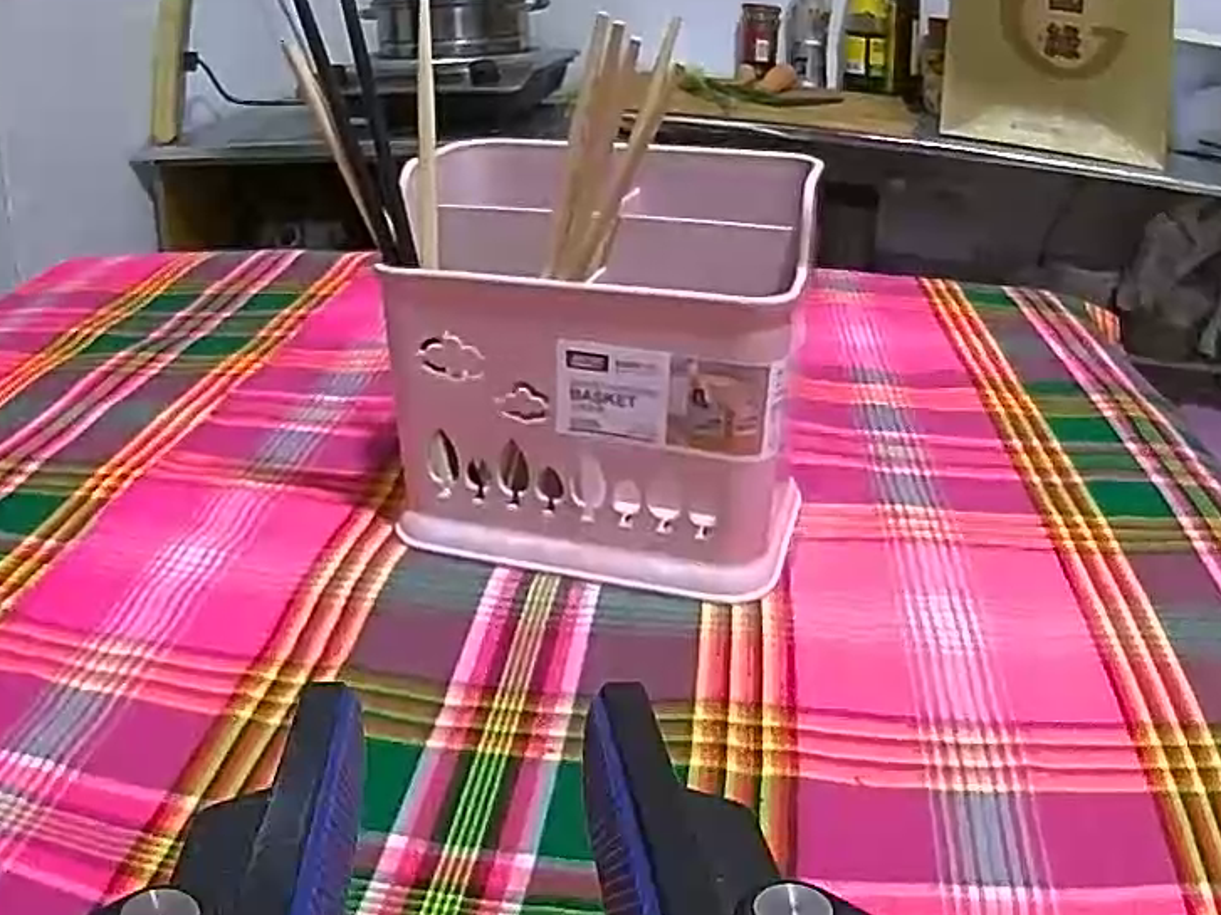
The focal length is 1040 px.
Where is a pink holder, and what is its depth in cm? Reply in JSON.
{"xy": [598, 432], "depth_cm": 34.4}
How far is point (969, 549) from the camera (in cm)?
36.4
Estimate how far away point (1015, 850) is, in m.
0.233
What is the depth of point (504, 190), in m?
0.412
